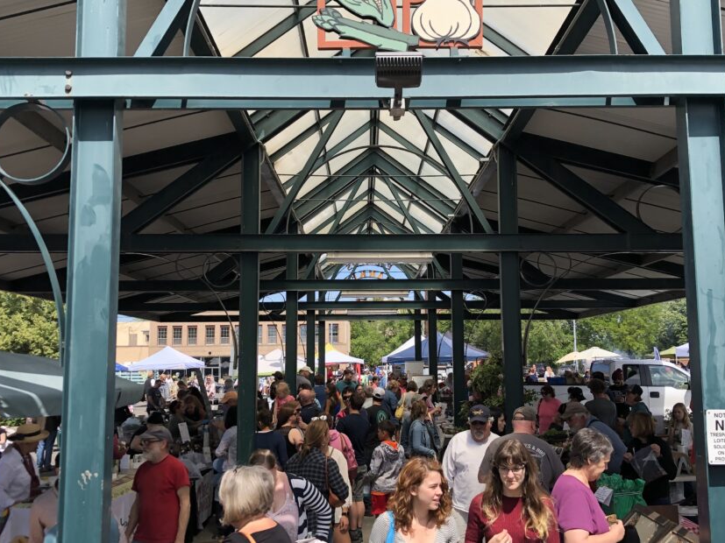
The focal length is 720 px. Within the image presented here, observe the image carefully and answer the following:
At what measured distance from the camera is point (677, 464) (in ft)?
26.4

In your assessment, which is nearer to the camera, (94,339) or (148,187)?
(94,339)

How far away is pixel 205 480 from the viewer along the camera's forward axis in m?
8.66

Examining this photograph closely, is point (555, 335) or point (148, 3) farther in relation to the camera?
point (555, 335)

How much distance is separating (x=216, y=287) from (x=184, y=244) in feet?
20.5

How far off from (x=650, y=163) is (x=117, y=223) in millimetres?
7703

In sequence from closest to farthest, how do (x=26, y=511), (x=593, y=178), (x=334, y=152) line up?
(x=26, y=511), (x=593, y=178), (x=334, y=152)

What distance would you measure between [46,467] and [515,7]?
29.3ft

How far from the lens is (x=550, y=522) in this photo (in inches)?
135

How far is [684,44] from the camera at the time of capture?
3827 mm

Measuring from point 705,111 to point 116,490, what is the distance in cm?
591

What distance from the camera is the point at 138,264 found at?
16.3 m

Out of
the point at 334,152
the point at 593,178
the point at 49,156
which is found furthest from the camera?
the point at 334,152

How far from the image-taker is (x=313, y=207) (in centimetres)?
1756

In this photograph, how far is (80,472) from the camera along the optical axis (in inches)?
139

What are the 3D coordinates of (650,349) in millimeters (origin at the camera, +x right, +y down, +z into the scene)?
(27744, 7486, 69046)

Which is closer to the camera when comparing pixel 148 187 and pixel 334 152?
pixel 148 187

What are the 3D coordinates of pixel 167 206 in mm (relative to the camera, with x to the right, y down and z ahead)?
(-2375, -794, 8840)

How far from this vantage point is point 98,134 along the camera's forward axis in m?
3.81

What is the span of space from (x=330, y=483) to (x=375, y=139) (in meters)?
10.2

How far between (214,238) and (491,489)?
5.91 meters

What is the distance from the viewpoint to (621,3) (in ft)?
12.8

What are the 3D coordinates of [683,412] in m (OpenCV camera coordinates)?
(4.06, 1.79, 9.05)
